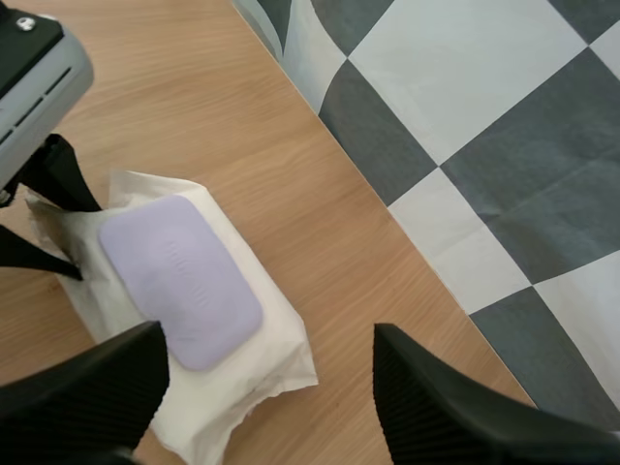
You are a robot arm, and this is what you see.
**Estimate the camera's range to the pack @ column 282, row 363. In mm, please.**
266 millimetres.

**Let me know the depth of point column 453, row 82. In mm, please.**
365 millimetres.

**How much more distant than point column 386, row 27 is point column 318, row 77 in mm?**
72 millimetres.

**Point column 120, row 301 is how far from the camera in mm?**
233 millimetres.

